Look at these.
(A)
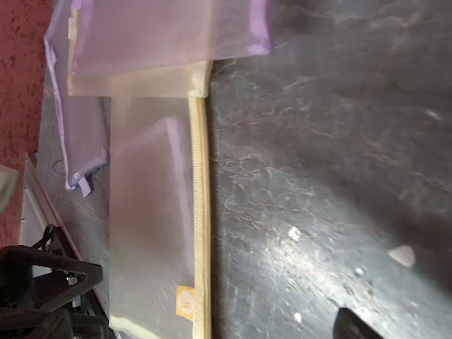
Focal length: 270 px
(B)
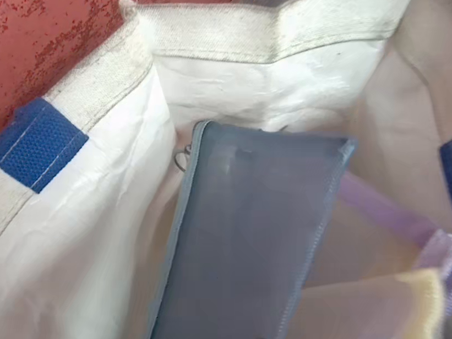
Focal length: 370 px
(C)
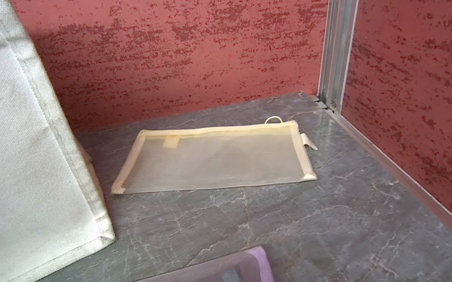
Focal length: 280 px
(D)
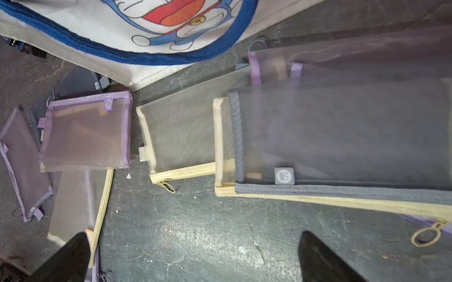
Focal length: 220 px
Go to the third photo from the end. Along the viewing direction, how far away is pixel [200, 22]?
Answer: 17.4 centimetres.
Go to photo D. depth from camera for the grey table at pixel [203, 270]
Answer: 32.4 centimetres.
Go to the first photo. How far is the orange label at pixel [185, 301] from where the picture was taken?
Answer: 19.2 centimetres.
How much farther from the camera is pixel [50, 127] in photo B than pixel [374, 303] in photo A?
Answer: 3.8 centimetres.
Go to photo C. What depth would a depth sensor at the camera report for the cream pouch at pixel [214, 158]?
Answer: 34.7 centimetres.
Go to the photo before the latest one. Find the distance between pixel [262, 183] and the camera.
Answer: 30.5 centimetres.
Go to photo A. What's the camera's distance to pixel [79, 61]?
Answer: 26.7 centimetres.
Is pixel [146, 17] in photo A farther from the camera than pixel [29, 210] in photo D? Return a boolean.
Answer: False
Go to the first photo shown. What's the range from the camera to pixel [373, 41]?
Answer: 12.9 centimetres.
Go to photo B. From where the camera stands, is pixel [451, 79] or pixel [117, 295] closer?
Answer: Pixel [451, 79].
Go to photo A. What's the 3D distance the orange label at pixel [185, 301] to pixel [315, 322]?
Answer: 8.9 centimetres.
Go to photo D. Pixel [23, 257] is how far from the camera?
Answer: 45.6 centimetres.
